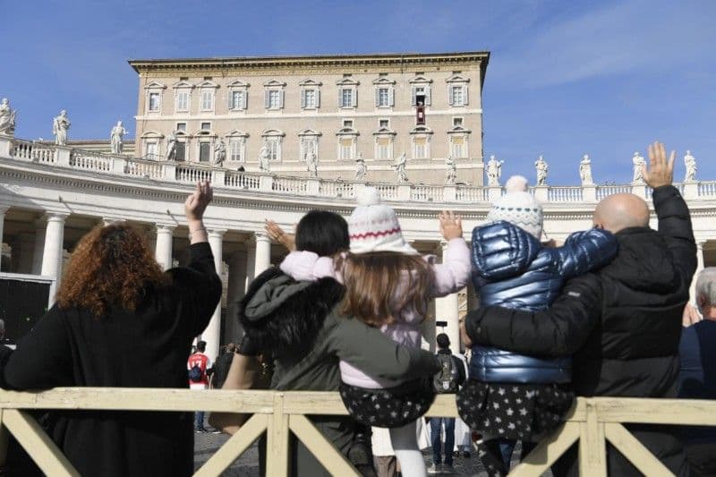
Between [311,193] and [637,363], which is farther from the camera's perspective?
[311,193]

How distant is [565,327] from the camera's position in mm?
3338

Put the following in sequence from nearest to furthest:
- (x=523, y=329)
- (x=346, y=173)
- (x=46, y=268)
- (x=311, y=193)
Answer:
(x=523, y=329) < (x=46, y=268) < (x=311, y=193) < (x=346, y=173)

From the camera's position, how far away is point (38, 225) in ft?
96.2

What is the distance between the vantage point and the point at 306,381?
13.4ft

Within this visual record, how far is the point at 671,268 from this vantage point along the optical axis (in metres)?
3.64

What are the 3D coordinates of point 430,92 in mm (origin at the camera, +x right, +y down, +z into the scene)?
(7148, -14295, 61812)

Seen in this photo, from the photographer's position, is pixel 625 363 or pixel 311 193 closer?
pixel 625 363

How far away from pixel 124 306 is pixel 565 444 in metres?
2.79

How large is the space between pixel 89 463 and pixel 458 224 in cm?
296

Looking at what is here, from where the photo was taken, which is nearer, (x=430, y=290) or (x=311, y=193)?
(x=430, y=290)

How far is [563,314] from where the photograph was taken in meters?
3.39

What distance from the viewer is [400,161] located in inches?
1499

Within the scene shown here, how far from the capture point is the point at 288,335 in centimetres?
387

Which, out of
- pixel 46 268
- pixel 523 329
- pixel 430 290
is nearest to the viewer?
pixel 523 329

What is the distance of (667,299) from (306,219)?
7.85 feet

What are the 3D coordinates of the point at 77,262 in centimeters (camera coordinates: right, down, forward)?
(-181, 16, 407)

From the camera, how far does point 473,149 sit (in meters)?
59.8

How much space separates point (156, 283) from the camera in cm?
416

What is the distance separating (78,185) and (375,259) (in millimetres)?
28200

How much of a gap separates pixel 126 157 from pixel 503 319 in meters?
30.5

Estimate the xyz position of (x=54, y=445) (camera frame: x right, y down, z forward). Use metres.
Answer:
(-1.94, 1.32, 4.02)

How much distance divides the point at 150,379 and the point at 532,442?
2.43 metres
